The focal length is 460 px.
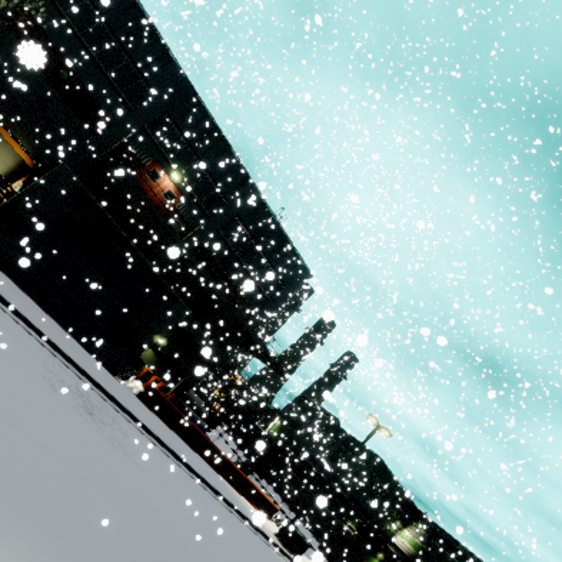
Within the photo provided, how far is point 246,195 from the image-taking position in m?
33.1

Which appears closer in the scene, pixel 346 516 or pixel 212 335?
pixel 212 335

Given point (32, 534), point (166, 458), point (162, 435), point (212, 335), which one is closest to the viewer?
point (32, 534)

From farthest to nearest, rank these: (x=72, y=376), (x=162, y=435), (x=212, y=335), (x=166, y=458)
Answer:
(x=212, y=335) > (x=162, y=435) > (x=166, y=458) > (x=72, y=376)

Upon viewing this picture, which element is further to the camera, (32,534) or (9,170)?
(9,170)

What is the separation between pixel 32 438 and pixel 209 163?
982 inches

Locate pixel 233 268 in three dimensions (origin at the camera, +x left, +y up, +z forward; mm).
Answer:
(3441, 857, 33838)

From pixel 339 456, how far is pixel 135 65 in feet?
215

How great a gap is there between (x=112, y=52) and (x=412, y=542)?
79532 mm

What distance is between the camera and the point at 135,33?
28.1 m

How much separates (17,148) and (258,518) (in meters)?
25.8

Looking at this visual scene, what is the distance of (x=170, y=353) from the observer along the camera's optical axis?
107 ft

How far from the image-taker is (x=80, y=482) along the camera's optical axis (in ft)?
31.2

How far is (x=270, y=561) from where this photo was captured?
67.1 ft

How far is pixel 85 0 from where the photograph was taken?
2673cm

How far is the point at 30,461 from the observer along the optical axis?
27.5 ft

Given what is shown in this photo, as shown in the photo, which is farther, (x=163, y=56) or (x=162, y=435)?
(x=163, y=56)

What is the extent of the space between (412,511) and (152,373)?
64661 millimetres

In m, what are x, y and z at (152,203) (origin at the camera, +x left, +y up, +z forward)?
(7.47, 4.42, 27.15)

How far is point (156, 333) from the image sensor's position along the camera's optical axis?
23434 mm

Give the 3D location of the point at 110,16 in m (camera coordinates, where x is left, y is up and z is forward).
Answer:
(9.76, 15.14, 27.37)

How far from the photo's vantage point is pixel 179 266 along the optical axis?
3187 cm

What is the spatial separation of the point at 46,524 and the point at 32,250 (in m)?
16.2
